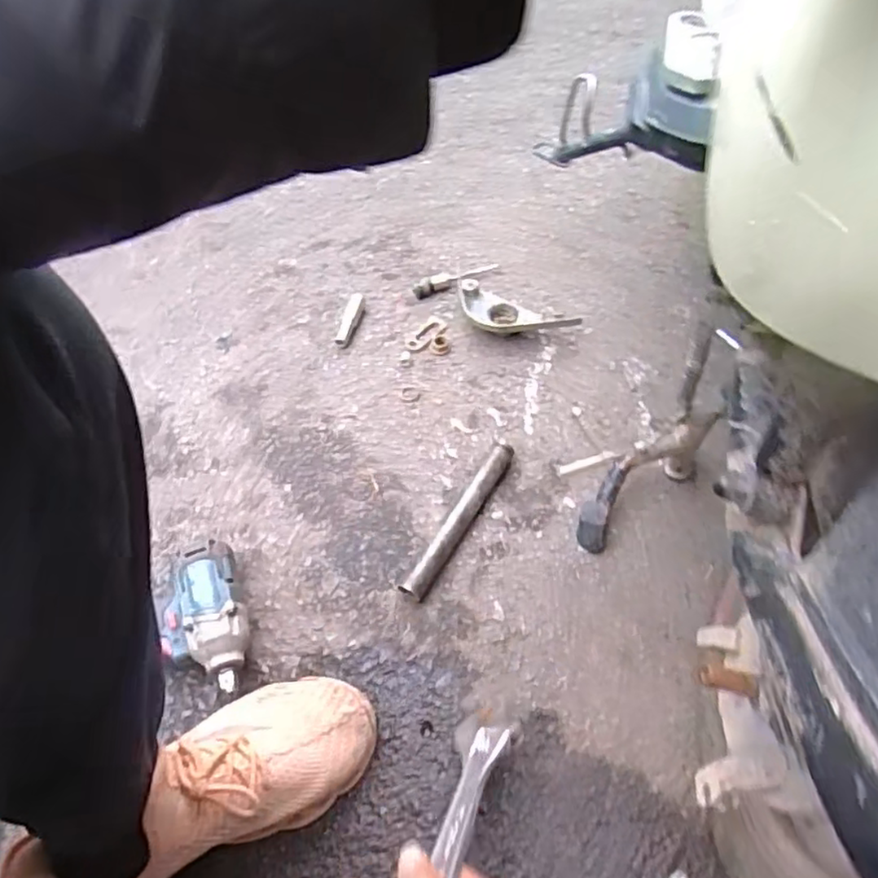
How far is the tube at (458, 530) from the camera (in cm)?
68.6
